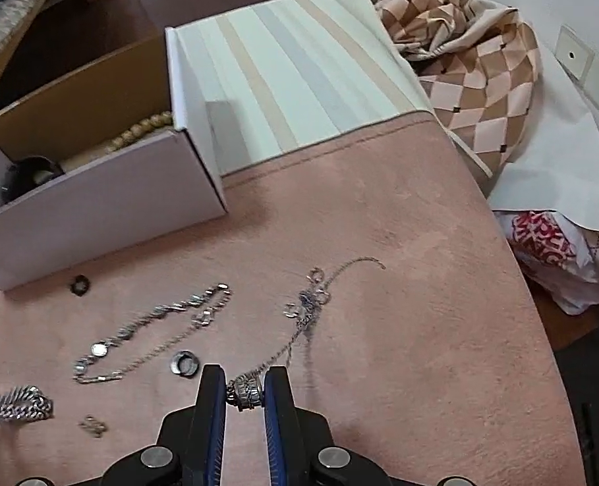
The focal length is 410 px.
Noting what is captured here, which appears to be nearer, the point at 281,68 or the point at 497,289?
the point at 497,289

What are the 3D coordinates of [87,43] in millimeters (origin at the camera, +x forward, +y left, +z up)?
(1452, 889, 905)

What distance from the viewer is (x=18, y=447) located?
175 mm

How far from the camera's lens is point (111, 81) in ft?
0.845

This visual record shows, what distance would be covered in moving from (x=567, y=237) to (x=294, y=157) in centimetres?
44.0

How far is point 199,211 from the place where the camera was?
0.752 ft

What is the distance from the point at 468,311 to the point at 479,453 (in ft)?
0.226

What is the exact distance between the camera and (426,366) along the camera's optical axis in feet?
0.582

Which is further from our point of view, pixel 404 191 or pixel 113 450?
pixel 404 191

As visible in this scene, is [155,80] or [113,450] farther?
[155,80]

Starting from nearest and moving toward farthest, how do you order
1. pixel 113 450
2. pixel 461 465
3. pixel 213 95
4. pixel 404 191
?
1. pixel 461 465
2. pixel 113 450
3. pixel 404 191
4. pixel 213 95

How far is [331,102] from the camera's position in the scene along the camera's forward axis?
10.94 inches

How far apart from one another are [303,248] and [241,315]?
4.9cm

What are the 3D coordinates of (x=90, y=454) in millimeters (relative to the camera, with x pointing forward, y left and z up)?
(171, 107, -111)

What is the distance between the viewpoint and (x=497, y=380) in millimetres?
168

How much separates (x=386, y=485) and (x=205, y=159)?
18.3 cm

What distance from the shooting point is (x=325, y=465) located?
0.070 meters

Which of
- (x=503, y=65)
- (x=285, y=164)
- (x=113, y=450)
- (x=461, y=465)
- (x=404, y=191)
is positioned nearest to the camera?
(x=461, y=465)

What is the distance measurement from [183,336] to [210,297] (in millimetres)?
26

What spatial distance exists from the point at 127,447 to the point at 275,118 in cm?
22.9

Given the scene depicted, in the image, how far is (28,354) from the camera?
20.7 centimetres

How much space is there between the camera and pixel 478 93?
0.616 metres

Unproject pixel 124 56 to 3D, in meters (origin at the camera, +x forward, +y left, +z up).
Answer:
(0.246, 0.118, 0.134)
